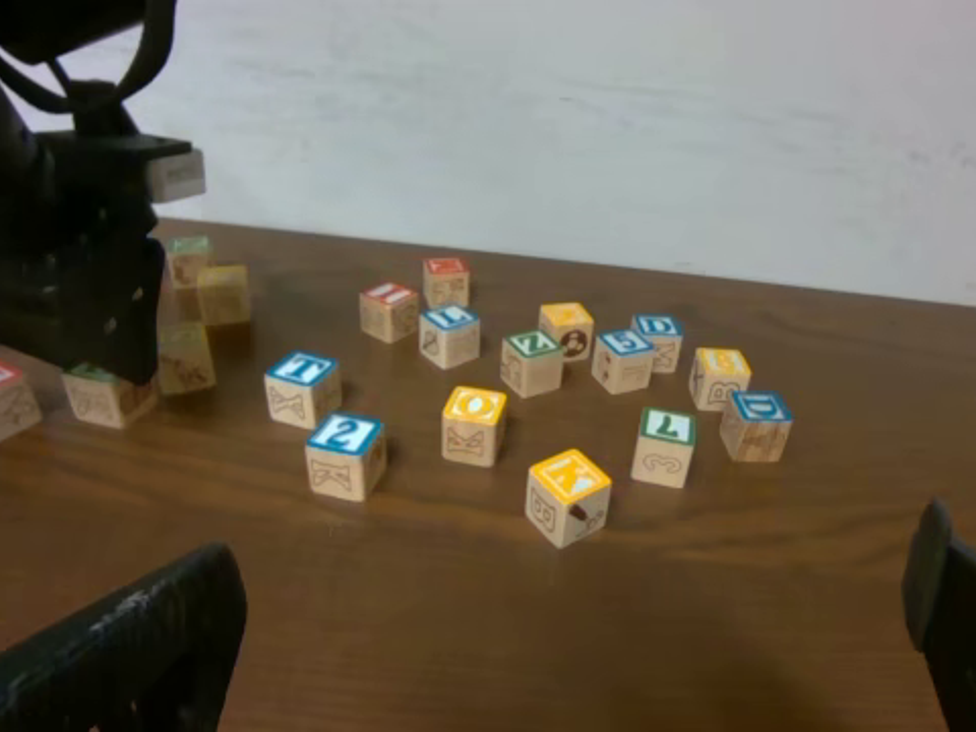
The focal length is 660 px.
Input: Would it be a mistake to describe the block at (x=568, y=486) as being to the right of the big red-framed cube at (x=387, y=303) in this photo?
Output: no
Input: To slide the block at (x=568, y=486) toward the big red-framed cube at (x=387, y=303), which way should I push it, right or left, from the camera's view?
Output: left
